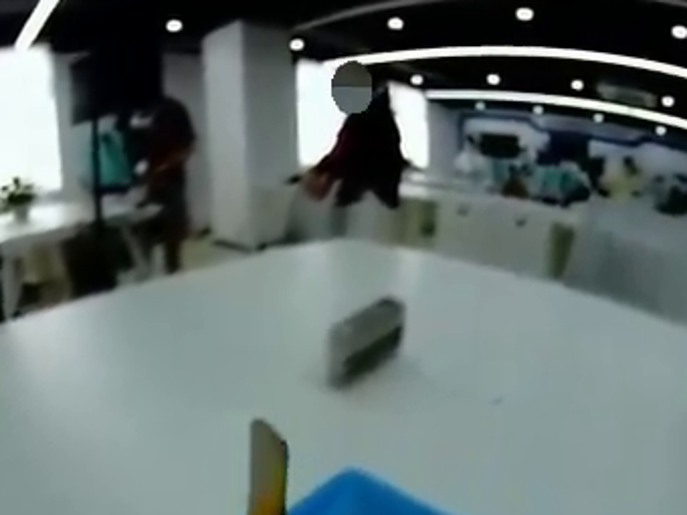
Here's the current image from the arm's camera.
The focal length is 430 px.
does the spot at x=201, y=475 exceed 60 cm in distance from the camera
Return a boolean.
false

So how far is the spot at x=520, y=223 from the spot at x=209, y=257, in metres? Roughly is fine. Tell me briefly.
Taking depth into account, the spot at x=520, y=223 and the spot at x=209, y=257 are 2.82 m apart.

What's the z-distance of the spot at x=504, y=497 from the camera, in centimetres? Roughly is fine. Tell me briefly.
The z-distance from the camera to the spot at x=504, y=497 is 29 cm.

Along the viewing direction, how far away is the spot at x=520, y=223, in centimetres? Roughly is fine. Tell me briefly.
From the lens, the spot at x=520, y=223 is about 244 cm away.

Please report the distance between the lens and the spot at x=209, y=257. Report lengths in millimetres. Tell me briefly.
The range from the camera to the spot at x=209, y=257 is 3981 mm.

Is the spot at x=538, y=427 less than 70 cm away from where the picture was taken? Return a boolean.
true

